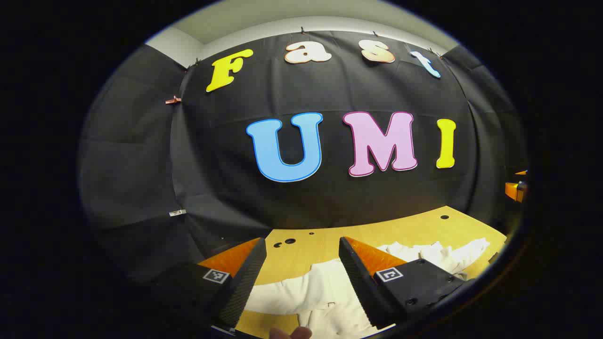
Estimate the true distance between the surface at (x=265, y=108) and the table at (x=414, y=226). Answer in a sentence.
It's about 96.0 cm.
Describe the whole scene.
Two black and orange gripper jaws with square markers reach in over a light wooden table, where a crumpled white cloth lies. Behind the table hangs a black cloth with large colourful letters spelling "Fast UMI". The view is rounded by a fisheye lens, with dark edges all around and a pale ceiling at the top.
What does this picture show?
A fisheye view shows a gripper's two jaws over a table with white cloth on it, in front of a black backdrop with colourful letters.
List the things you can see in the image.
There are two gripper jaws, a light wooden table, white cloth, a black fabric backdrop and colourful cut-out letters.
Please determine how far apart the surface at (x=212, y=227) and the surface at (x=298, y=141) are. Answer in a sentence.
It's about 67.6 cm.
